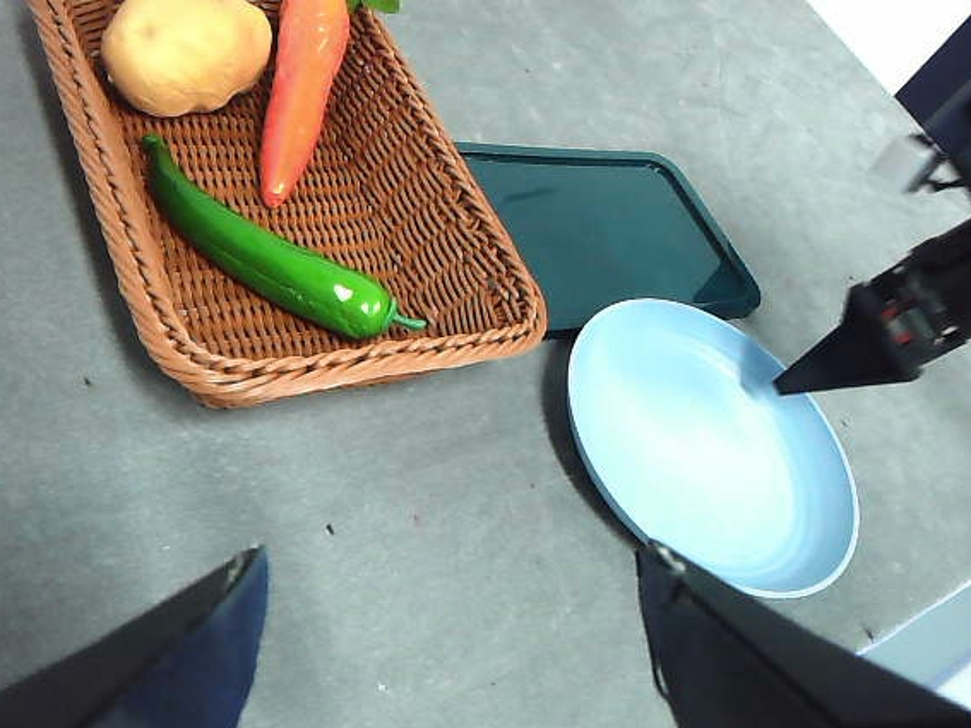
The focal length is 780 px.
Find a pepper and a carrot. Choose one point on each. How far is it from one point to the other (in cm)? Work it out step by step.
Pepper: at (264, 257), depth ≈ 36.8 cm
Carrot: at (303, 95), depth ≈ 41.7 cm
Offset across the image ≈ 9.7 cm
Depth offset = 41.7 − 36.8 = 4.9 cm
Distance = √(offset across the image² + depth offset²) = √(9.7² + 4.9²) = 10.9 cm
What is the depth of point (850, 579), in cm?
46.6
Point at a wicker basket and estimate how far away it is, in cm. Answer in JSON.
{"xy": [459, 300], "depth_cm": 40.6}
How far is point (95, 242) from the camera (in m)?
0.373
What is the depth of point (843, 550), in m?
0.440
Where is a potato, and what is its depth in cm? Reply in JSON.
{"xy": [182, 52], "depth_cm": 38.5}
